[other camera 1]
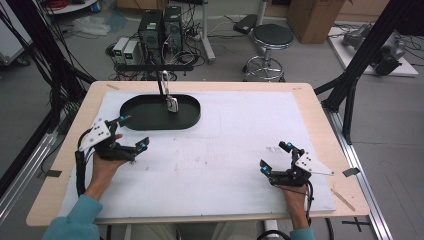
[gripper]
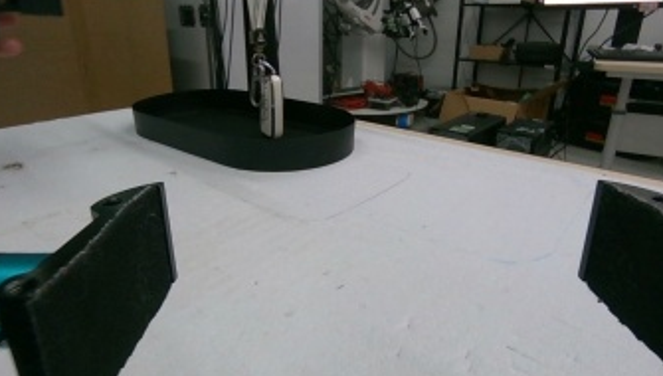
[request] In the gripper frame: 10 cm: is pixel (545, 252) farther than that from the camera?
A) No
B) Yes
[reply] B) Yes
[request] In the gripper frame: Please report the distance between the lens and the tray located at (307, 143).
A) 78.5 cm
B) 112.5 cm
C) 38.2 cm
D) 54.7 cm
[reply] C) 38.2 cm
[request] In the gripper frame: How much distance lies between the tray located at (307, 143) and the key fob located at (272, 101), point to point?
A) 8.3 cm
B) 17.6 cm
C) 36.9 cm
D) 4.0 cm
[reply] A) 8.3 cm
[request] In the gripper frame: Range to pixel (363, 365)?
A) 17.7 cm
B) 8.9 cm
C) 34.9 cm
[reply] A) 17.7 cm
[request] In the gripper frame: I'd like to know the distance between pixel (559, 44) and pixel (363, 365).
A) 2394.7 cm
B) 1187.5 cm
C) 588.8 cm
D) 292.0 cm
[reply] D) 292.0 cm
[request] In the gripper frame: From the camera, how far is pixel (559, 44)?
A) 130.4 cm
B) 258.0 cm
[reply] B) 258.0 cm
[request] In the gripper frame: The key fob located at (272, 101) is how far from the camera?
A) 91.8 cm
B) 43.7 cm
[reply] B) 43.7 cm
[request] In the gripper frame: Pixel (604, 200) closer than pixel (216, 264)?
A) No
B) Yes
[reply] B) Yes
